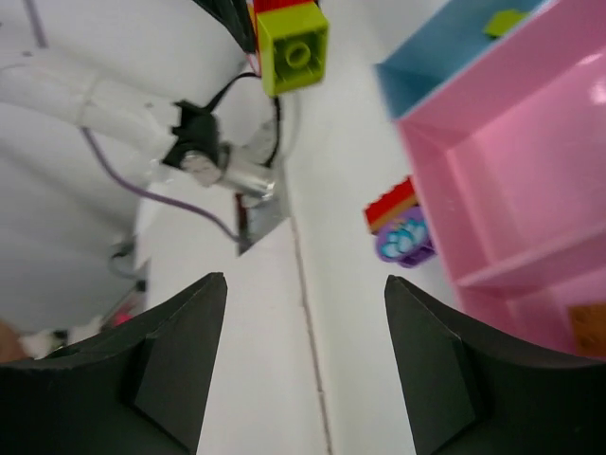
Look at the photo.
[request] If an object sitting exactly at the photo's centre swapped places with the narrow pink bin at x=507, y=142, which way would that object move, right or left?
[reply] Right
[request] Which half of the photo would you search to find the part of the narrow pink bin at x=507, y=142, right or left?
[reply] Right
